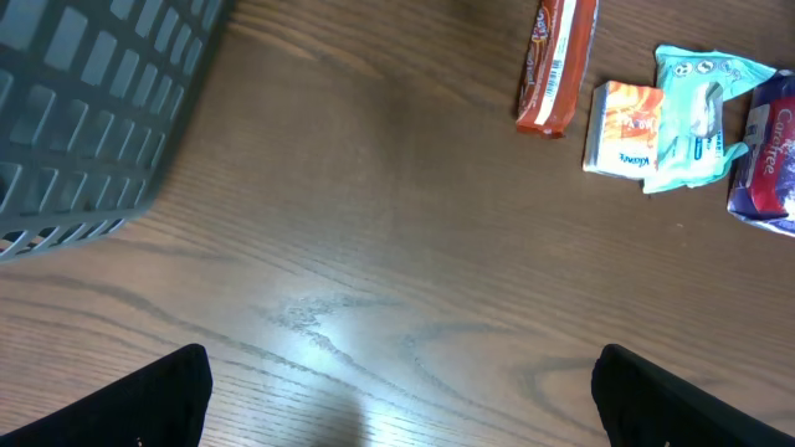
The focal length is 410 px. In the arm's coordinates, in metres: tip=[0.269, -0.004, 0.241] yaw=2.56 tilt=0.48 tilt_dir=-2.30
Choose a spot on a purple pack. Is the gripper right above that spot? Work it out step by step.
Purple pack: pixel (763, 191)
Going straight down, the gripper lands at: (378, 268)
Error right in the image ≈ 0.312 m
Error up in the image ≈ 0.066 m
Image right, in the arm's axes = (cos(yaw), sin(yaw)) = (cos(2.56), sin(2.56)) = (-0.836, 0.549)
Image up, in the arm's axes = (-sin(yaw), cos(yaw)) = (-0.549, -0.836)
Move = error right · image right + error up · image up = 0.312 · (-0.836, 0.549) + 0.066 · (-0.549, -0.836) = (-0.297, 0.116) m
Target = tip + move = (0.269, -0.004) + (-0.297, 0.116) = (-0.028, 0.112) m
Length of the move = √((-0.297)² + 0.116²) = 0.319 m
Lined up (within 0.02 m)? 0.319 ≥ 0.02, so no
